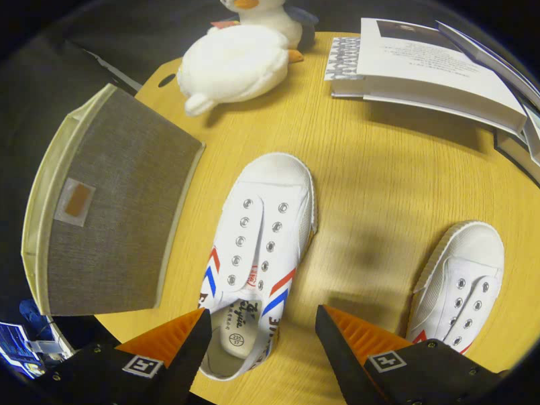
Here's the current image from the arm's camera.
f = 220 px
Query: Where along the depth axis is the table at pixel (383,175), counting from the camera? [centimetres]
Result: The depth is 20.2 centimeters.
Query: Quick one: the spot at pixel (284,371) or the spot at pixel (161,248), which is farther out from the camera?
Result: That's the spot at pixel (161,248).
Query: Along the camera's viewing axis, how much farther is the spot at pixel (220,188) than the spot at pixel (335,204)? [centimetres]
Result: Roughly 5.5 centimeters farther from the camera.
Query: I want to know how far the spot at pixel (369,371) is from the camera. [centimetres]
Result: 5.7 centimeters, roughly.
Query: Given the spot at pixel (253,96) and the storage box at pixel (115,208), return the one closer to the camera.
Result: It's the storage box at pixel (115,208).
